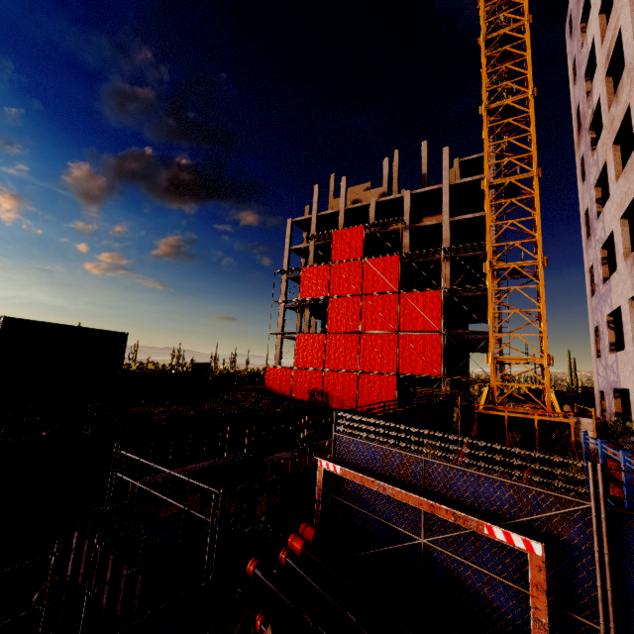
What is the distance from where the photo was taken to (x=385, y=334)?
31.2 meters

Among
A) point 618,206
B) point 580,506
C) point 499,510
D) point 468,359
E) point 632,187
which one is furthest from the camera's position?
point 468,359

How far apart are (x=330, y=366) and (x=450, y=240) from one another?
58.4 ft

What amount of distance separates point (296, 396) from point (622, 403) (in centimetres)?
2635

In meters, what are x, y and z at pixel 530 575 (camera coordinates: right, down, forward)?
(2.26, 2.74, 3.36)

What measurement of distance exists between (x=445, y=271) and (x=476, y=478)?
29190 mm

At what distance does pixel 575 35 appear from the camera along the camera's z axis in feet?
74.7

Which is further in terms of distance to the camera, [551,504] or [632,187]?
[632,187]

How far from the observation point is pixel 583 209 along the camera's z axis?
2211cm

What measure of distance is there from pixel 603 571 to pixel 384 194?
1664 inches

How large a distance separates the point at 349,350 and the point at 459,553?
28.7 meters

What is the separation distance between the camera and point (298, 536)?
220 inches

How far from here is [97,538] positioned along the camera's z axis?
3.79 meters

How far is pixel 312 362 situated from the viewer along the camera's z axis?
34.9m

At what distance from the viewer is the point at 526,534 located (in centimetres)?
343

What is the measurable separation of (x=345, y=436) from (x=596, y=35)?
26318 mm

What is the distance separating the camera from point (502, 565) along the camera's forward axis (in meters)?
3.86

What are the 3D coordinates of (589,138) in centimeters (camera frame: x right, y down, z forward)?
(1716, -1125, 1994)

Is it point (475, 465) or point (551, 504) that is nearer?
point (551, 504)

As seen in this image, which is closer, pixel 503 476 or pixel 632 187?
pixel 503 476

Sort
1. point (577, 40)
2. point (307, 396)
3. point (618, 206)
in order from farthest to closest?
point (307, 396), point (577, 40), point (618, 206)

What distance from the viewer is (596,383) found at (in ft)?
67.2

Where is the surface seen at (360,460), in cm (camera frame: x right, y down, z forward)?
(78, 260, 576)
